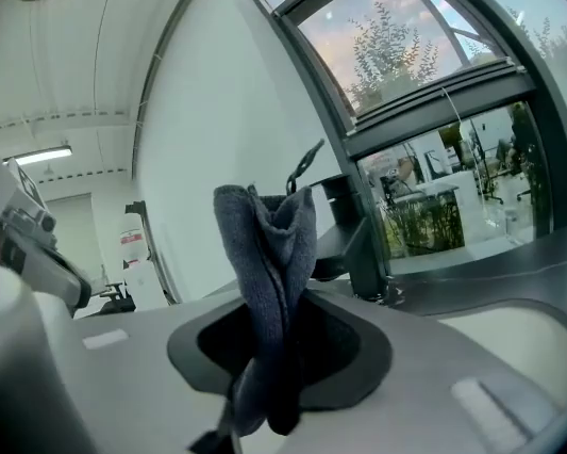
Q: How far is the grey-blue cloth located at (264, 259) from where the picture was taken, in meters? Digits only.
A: 0.088
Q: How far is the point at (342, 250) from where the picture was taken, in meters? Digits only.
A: 0.116
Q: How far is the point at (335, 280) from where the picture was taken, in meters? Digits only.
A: 0.307
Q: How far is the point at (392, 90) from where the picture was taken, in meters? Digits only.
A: 0.375
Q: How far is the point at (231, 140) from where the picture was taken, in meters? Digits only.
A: 0.443
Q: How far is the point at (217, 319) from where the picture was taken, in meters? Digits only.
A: 0.069
